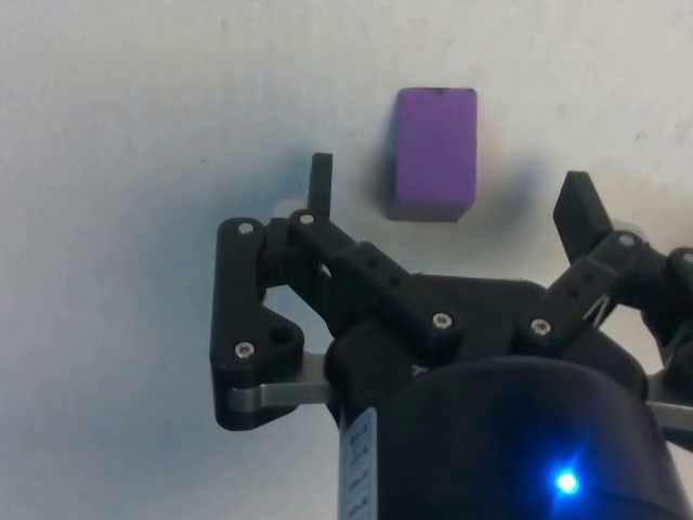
Checking the point at (222, 323) against the point at (510, 403), the farther from the camera turns out to be the point at (222, 323).
In camera coordinates, the point at (475, 158) has a depth of 23.7 centimetres.
The camera's distance to the point at (218, 48) comes out to 23.3 centimetres.
From the lens, the point at (582, 303) is about 14.3 centimetres away.
Taking depth into account, the point at (222, 323) and the point at (627, 324) are 23.5 centimetres apart.
distance from the point at (63, 55) to the point at (218, 48) is roughly 5.5 centimetres
The point at (63, 55) lies at roughly 23.4 centimetres from the camera.
